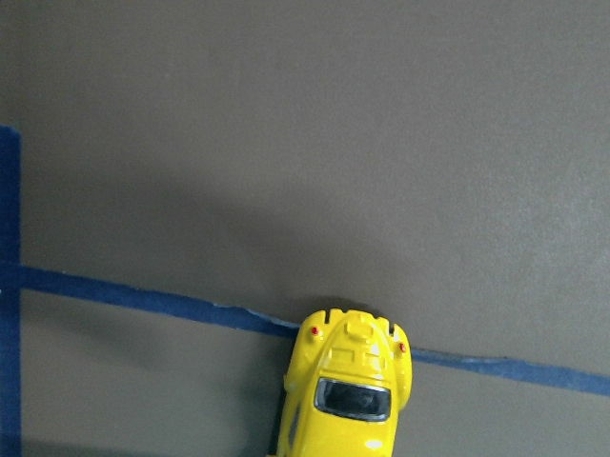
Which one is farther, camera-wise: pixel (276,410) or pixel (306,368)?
Pixel (276,410).

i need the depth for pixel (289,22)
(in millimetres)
~148 millimeters.

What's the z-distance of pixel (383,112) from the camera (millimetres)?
~156 millimeters.

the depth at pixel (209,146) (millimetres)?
~161 millimeters.

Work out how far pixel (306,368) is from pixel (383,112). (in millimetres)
~95 millimeters.

